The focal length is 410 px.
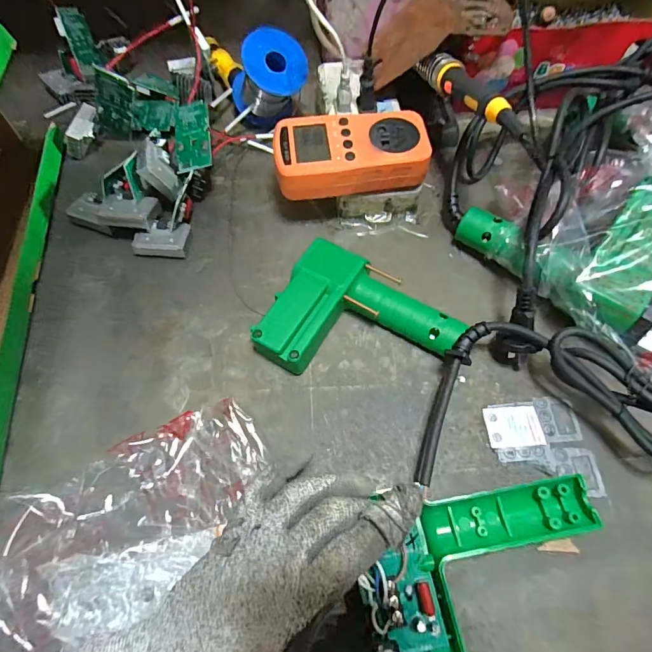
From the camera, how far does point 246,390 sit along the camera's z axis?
318mm

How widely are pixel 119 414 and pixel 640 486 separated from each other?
1.246 ft

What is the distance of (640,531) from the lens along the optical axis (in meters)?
0.280

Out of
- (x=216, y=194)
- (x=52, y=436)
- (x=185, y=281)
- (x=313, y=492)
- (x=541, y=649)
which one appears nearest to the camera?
(x=313, y=492)

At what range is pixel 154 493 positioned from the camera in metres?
0.281

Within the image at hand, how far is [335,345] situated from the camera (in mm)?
336

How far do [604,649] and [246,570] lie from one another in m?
0.225

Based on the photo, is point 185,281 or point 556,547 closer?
point 556,547

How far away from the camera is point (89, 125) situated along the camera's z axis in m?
0.411

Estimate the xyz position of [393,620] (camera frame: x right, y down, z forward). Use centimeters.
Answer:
(3.9, 17.0, 23.9)

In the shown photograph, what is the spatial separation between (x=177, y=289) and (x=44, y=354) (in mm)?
114

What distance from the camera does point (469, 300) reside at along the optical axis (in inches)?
13.98

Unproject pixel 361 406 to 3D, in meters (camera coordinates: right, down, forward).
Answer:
(0.027, 0.061, 0.316)

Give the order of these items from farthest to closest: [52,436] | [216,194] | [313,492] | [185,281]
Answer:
[216,194]
[185,281]
[52,436]
[313,492]

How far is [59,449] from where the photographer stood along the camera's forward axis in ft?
0.976

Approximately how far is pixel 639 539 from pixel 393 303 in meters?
0.231

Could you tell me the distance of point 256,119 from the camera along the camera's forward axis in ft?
1.434

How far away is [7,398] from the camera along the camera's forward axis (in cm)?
30.4

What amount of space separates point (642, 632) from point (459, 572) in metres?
0.111

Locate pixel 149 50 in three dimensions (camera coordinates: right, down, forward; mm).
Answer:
(-216, -335, 504)

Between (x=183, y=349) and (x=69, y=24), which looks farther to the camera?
(x=69, y=24)

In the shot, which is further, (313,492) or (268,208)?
(268,208)

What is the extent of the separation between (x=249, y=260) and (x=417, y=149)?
0.558 ft
